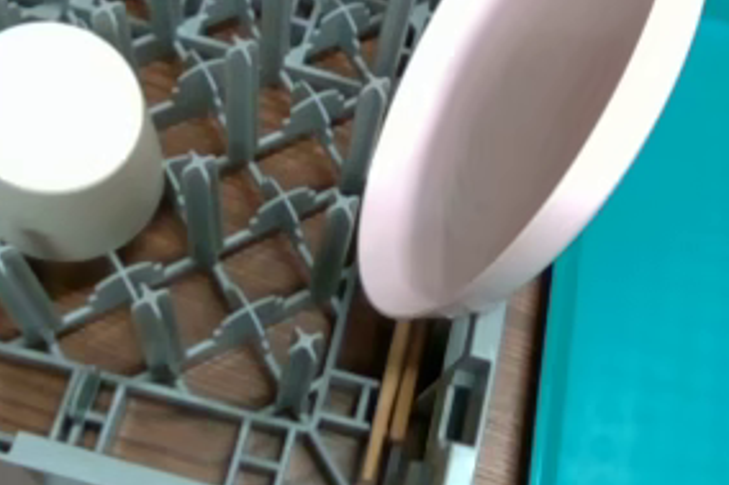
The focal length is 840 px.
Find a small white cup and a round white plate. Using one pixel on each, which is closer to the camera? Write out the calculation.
Small white cup: at (60, 147), depth ~ 26.1 cm
Round white plate: at (553, 50), depth ~ 30.5 cm
Compare the depths: 26.1 < 30.5
Closer: small white cup
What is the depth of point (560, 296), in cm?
38.5
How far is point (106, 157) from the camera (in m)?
0.265
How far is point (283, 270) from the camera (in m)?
0.380
